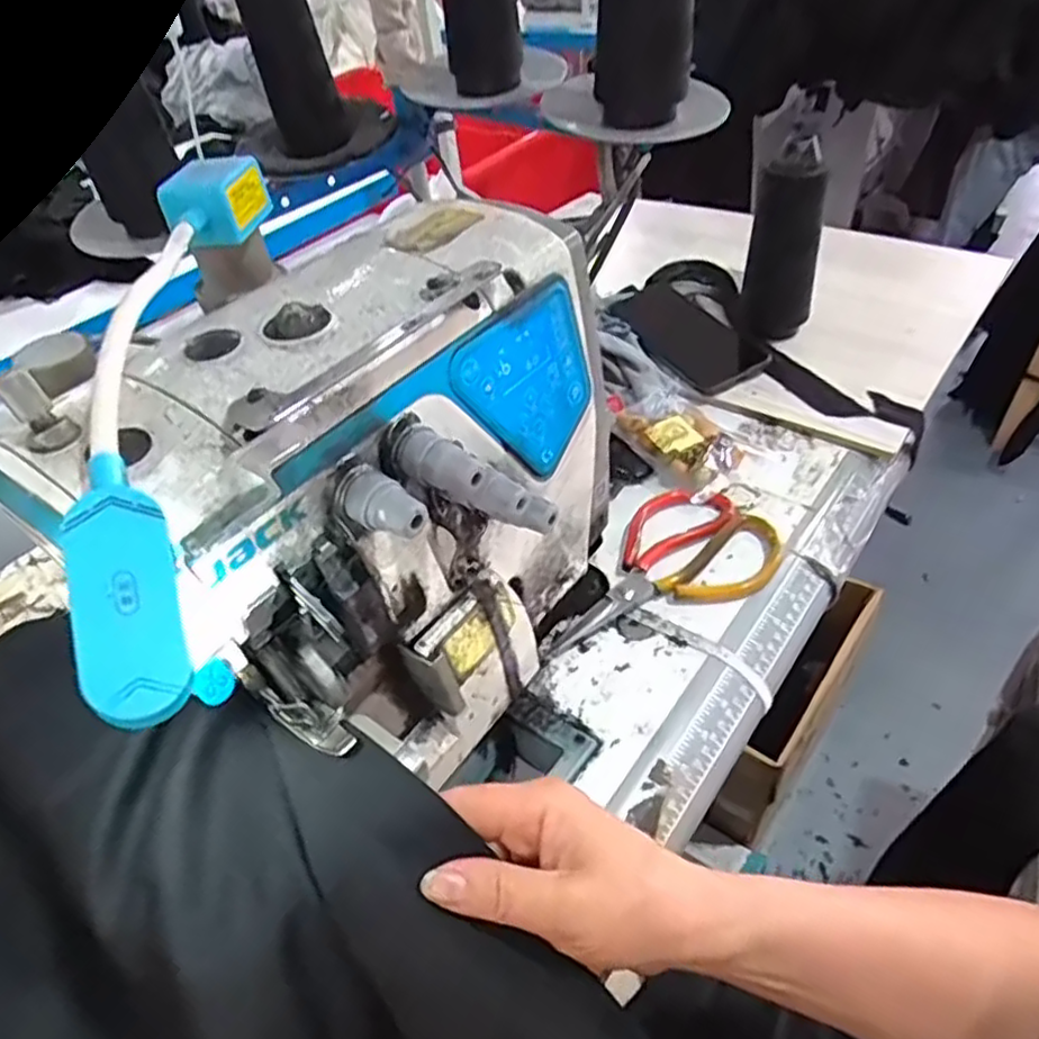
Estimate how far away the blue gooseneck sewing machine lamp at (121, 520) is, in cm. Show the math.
Endpoints: (183, 166), (143, 729)
Real size ≈ 23.7 cm
Apparent size = sqrt((183 - 143)^2 + (729 - 166)^2) = 564 px
Focal length ≈ 740 px
Distance from the camera = focal length * real size / apparent size = 740 * 23.7 / 564 = 31.1 cm
